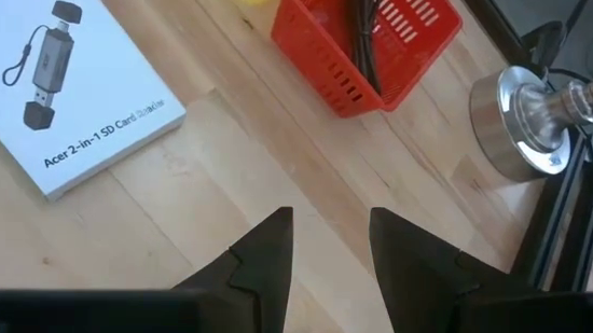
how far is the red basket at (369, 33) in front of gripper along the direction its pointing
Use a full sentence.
Looking down the gripper's axis, the fingertips are behind the red basket at (369, 33) by 21.4 centimeters.
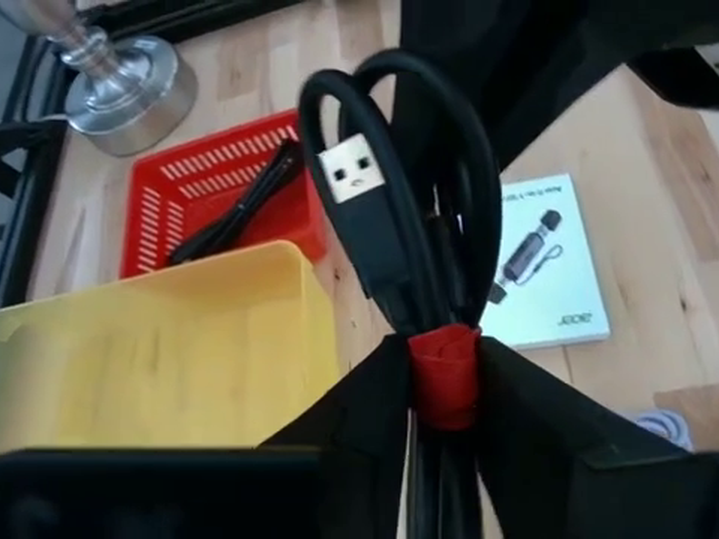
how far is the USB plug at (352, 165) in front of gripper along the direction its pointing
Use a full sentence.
Looking down the gripper's axis, the fingertips are behind the USB plug at (352, 165) by 0.6 centimeters.
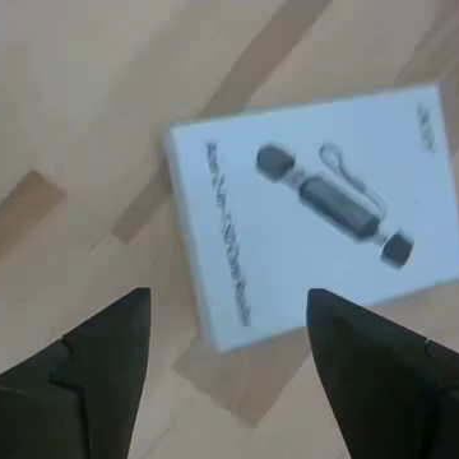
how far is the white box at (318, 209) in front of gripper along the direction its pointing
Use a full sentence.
Looking down the gripper's axis, the fingertips are behind the white box at (318, 209) by 5.4 centimeters.
